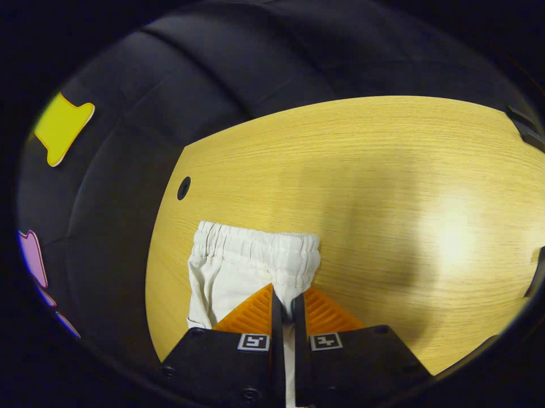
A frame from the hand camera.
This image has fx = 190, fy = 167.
Question: Distance of the worktop at (x=377, y=169) from the lens? (Unit: centimetres)
Answer: approx. 14.1 cm

Question: What distance separates the trousers at (x=217, y=283) from the camera? (Unit: centimetres)
Answer: approx. 17.7 cm

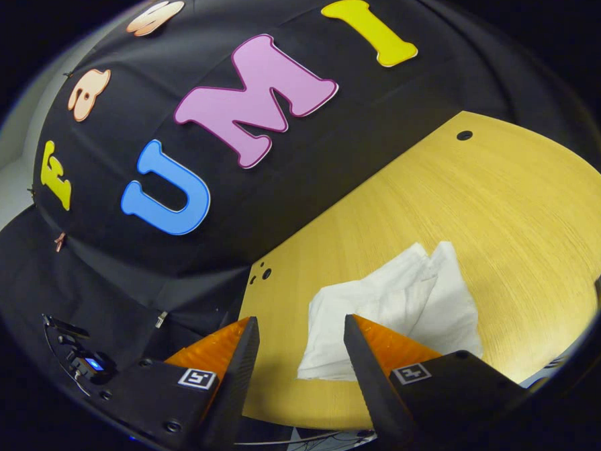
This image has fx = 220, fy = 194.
Question: Distance of the point at (x=333, y=65) from the lens? (Unit: centimetres)
Answer: approx. 41.9 cm

Question: What distance separates the trousers at (x=396, y=309) from the camera? (Unit: centimetres)
Answer: approx. 30.8 cm

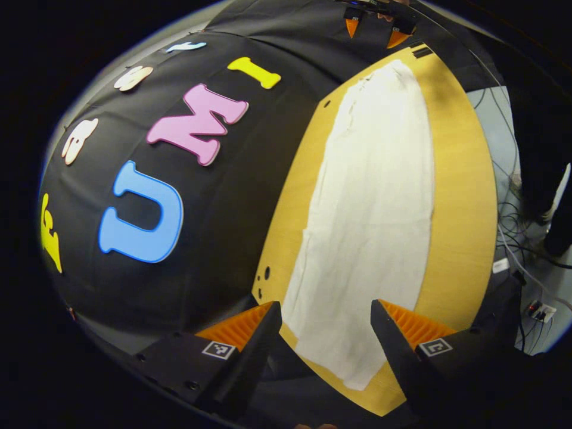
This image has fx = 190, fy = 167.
Question: Distance of the point at (x=345, y=265) from the lens? (Unit: centimetres)
Answer: approx. 32.5 cm

Question: What distance separates the booth wall at (x=228, y=197) from the camera? (Unit: centimetres)
Answer: approx. 69.6 cm

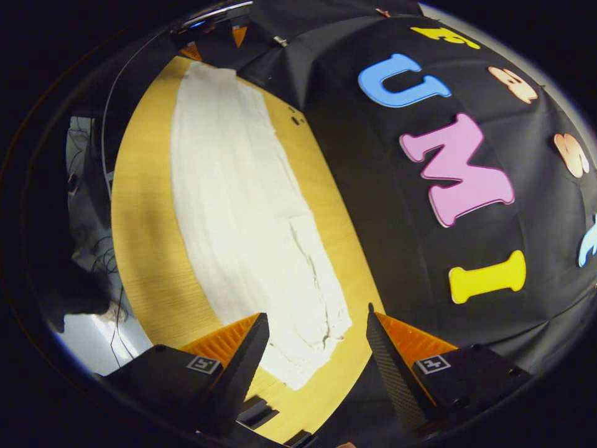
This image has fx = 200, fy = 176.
Question: Distance of the cloth at (x=242, y=199) from the lens? (Unit: centimetres)
Answer: approx. 35.4 cm

Question: What distance separates the point at (x=410, y=221) from the camera? (Unit: centimetres)
Answer: approx. 62.2 cm

